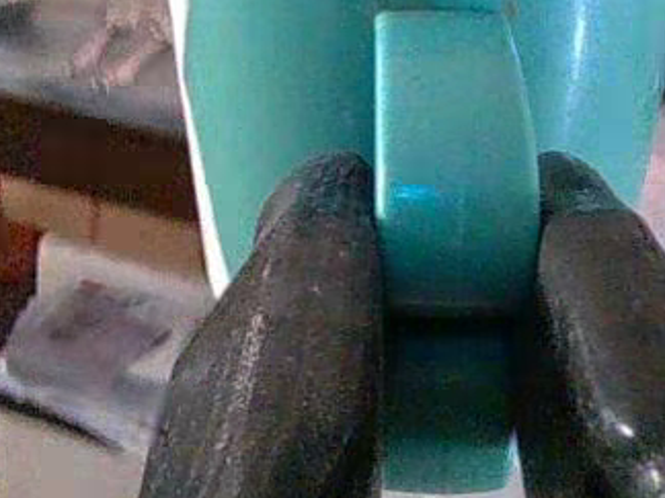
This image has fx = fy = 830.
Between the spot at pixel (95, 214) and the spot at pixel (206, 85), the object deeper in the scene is the spot at pixel (95, 214).
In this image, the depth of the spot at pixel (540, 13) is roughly 0.093 metres.
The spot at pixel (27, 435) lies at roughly 0.967 metres from the camera.
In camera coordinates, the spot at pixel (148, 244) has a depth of 1.111 metres.
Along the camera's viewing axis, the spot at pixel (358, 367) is 0.063 metres out.
